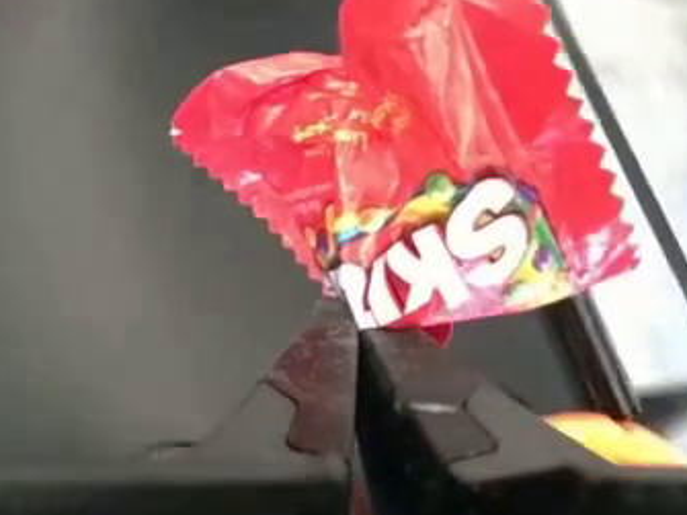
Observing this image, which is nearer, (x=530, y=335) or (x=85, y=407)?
(x=85, y=407)

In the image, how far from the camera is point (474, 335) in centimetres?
49.0

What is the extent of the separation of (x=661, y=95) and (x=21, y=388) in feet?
7.05

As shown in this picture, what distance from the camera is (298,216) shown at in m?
0.10

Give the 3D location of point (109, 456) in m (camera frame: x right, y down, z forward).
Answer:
(-0.130, 0.110, 0.364)

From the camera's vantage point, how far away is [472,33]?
0.332 feet

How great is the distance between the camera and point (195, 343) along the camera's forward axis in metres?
0.40

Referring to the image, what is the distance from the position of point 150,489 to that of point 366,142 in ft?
0.25

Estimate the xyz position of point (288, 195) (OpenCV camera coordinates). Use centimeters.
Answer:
(-0.9, -1.0, 10.5)

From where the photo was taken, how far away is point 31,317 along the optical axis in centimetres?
36.7

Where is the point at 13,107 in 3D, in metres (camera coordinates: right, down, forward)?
(-0.208, -0.094, 0.397)

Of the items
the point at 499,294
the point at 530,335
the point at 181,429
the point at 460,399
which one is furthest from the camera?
the point at 530,335

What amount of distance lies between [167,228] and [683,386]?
411 millimetres

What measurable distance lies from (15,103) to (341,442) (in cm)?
41.0

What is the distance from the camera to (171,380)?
390mm

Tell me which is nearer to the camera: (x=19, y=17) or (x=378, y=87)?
(x=378, y=87)

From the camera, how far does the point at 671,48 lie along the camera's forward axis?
2.19m

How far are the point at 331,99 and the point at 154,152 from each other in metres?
0.35

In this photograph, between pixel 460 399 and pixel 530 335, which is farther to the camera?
pixel 530 335

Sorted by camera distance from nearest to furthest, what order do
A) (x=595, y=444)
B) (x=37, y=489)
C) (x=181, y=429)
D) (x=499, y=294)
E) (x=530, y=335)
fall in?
(x=37, y=489) → (x=499, y=294) → (x=595, y=444) → (x=181, y=429) → (x=530, y=335)

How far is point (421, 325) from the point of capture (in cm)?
9.9

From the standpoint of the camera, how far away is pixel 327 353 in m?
0.08

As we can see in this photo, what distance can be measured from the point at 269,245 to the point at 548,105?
35.3cm
